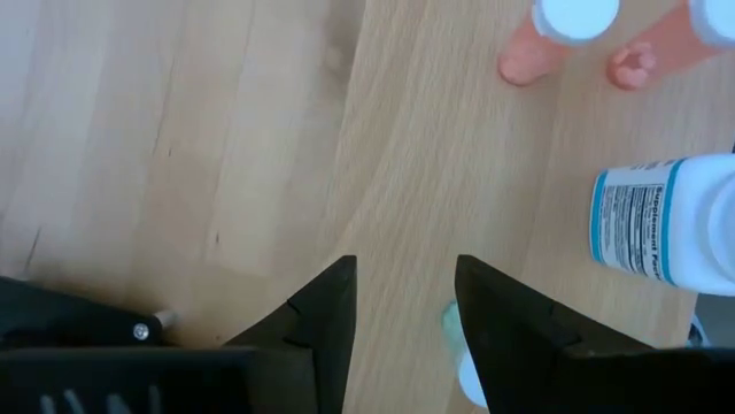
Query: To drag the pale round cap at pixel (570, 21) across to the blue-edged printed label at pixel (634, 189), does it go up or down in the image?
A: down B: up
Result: A: down
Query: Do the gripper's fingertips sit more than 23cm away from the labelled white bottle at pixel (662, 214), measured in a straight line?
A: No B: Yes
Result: A: No
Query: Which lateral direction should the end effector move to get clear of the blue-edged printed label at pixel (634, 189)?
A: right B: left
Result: B: left
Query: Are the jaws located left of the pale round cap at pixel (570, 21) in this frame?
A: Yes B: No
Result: A: Yes
